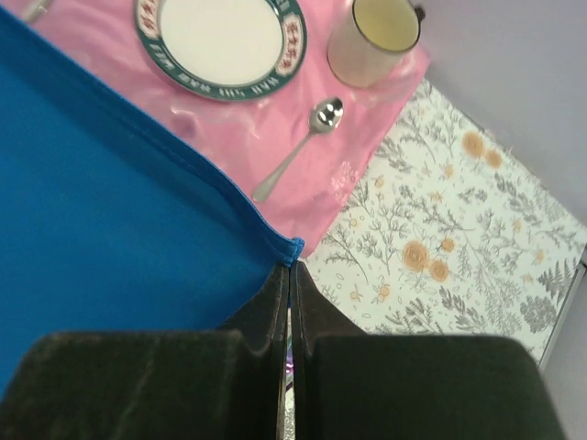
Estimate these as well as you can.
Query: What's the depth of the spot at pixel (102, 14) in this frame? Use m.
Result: approximately 0.39 meters
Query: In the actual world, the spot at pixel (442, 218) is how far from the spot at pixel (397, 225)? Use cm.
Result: approximately 7 centimeters
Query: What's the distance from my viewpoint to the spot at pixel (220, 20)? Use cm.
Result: approximately 43 centimeters
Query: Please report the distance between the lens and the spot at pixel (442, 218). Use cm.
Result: approximately 49 centimeters
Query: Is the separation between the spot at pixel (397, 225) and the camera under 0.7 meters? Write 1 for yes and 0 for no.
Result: 1
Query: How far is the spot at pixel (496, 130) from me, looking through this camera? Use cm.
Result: approximately 55 centimeters
